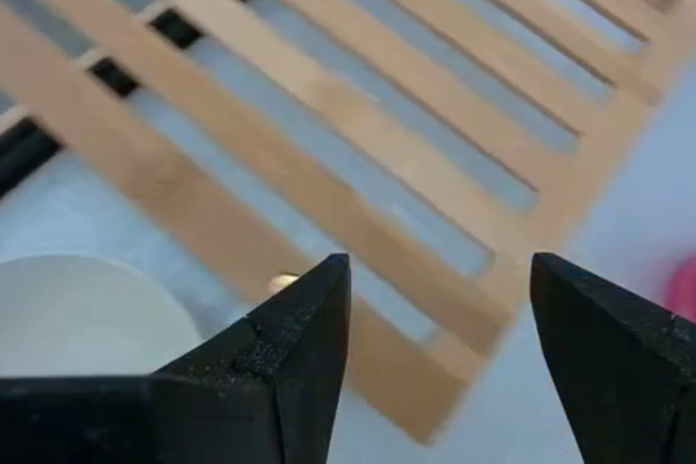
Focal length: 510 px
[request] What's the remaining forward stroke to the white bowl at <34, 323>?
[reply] I'd say 12.2 cm.
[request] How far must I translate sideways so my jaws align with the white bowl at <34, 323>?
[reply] 19.8 cm left, roughly.
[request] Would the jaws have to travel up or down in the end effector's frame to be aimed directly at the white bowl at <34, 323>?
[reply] The gripper should go down.
